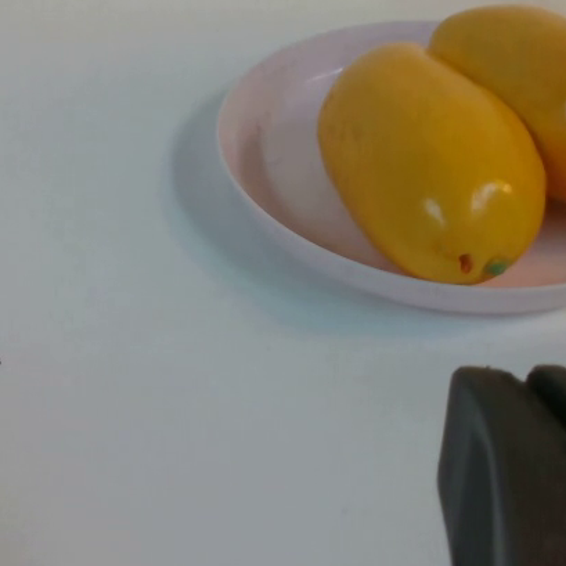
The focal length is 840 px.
Is the fruit near (435, 166) closest to the right or left edge of the photo?
[a] left
[b] right
-> b
If the image were rotated by two quarter turns, would the fruit near (435, 166) sit on the right or left?
[a] left
[b] right
-> a
